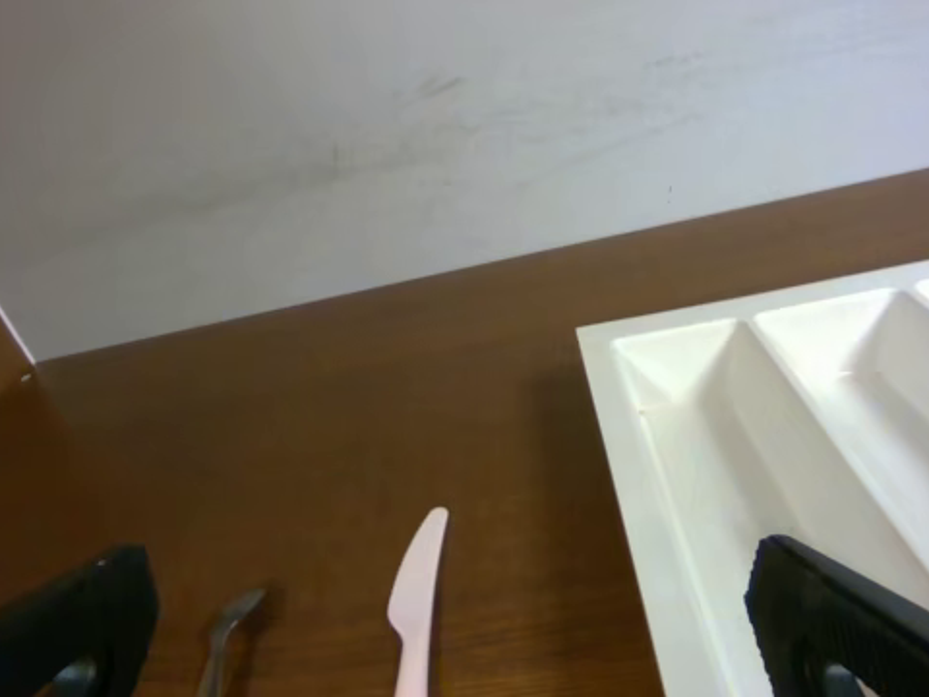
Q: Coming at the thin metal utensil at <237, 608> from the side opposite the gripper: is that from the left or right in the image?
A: left
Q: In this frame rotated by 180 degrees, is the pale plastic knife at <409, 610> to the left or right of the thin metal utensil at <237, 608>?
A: left
